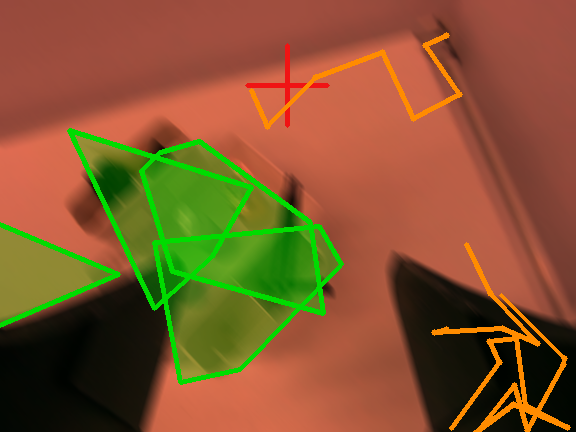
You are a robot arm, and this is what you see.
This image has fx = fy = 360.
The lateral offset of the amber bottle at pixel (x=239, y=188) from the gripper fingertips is 0.044 m left.
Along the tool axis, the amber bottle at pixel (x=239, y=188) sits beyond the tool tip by 0.155 m.
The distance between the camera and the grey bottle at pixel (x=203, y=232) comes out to 0.340 m.
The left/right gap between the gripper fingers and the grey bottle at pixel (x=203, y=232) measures 0.080 m left.
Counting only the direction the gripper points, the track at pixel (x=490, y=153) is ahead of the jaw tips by 0.272 m.
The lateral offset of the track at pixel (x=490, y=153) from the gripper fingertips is 0.260 m right.
